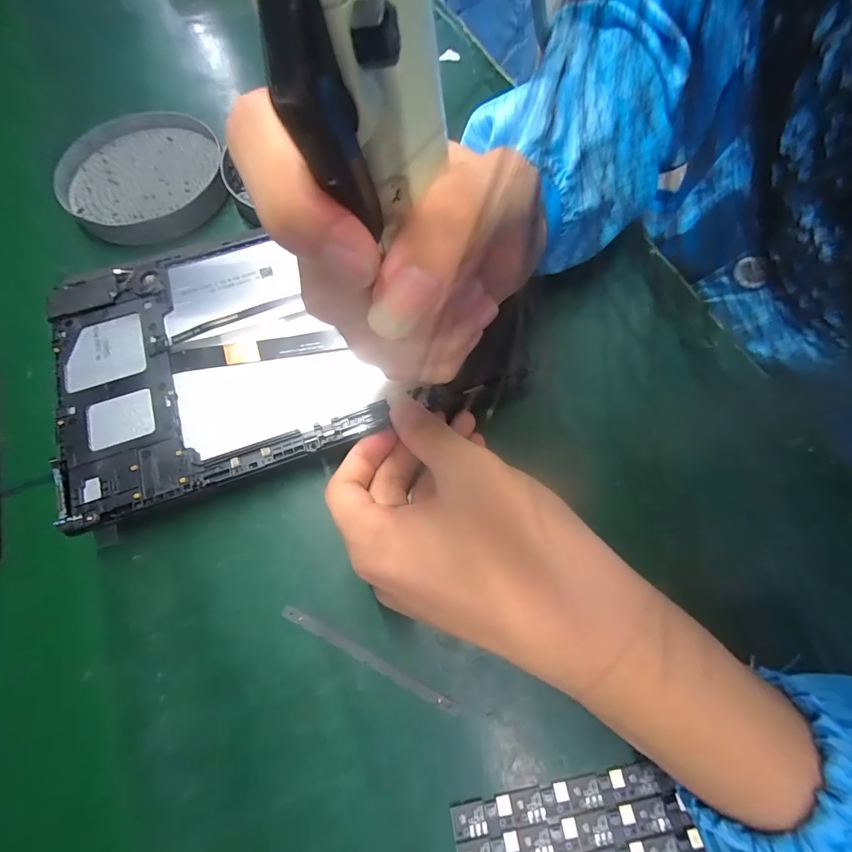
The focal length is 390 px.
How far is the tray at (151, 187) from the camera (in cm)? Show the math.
Opposite edges: (53, 189), (227, 190)
Actual size ≈ 13.0 cm
Apparent size = √((227 - 53)² + (190 - 189)²) = 174 px
Depth = focal length · actual size / apparent size = 390 · 13.0 / 174 = 29.1 cm
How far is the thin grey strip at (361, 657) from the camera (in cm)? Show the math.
Opposite edges: (284, 609), (458, 710)
Actual size ≈ 9.6 cm
Apparent size = √((458 - 284)² + (710 - 609)²) = 201 px
Depth = focal length · actual size / apparent size = 390 · 9.6 / 201 = 18.6 cm
